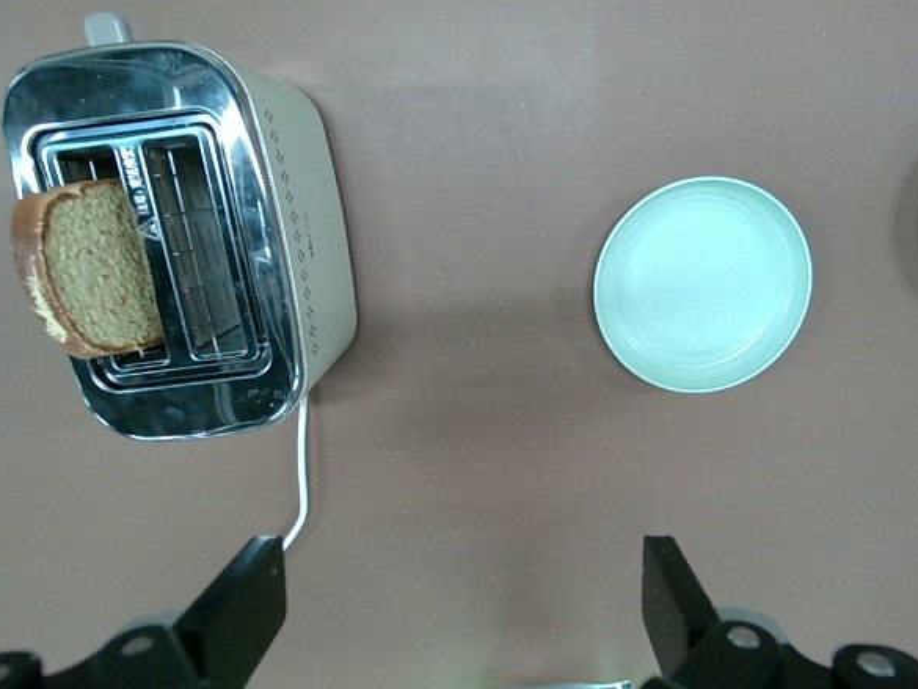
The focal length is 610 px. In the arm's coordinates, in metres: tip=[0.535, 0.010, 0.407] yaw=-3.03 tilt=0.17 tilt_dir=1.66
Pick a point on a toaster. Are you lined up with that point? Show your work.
Toaster: at (214, 146)
Where the gripper would land: (494, 271)
Gap right in the image ≈ -0.160 m
Gap up in the image ≈ 0.113 m
Image right, in the arm's axes = (cos(yaw), sin(yaw)) = (cos(-3.03), sin(-3.03)) = (-0.994, -0.111)
Image up, in the arm's axes = (-sin(yaw), cos(yaw)) = (0.111, -0.994)
Move = gap right · image right + gap up · image up = -0.160 · (-0.994, -0.111) + 0.113 · (0.111, -0.994) = (0.172, -0.095) m
New position = tip + move = (0.535, 0.010) + (0.172, -0.095) = (0.707, -0.085) m
Distance to move = √(0.172² + (-0.095)²) = 0.196 m
Lined up (within 0.02 m)? 0.196 ≥ 0.02, so no
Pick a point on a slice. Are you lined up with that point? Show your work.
Slice: at (82, 266)
Where the gripper would land: (494, 271)
Gap right in the image ≈ -0.235 m
Gap up in the image ≈ 0.047 m
Image right, in the arm's axes = (cos(yaw), sin(yaw)) = (cos(-3.03), sin(-3.03)) = (-0.994, -0.111)
Image up, in the arm's axes = (-sin(yaw), cos(yaw)) = (0.111, -0.994)
Move = gap right · image right + gap up · image up = -0.235 · (-0.994, -0.111) + 0.047 · (0.111, -0.994) = (0.239, -0.021) m
New position = tip + move = (0.535, 0.010) + (0.239, -0.021) = (0.774, -0.011) m
Distance to move = √(0.239² + (-0.021)²) = 0.240 m
Lined up (within 0.02 m)? 0.240 ≥ 0.02, so no
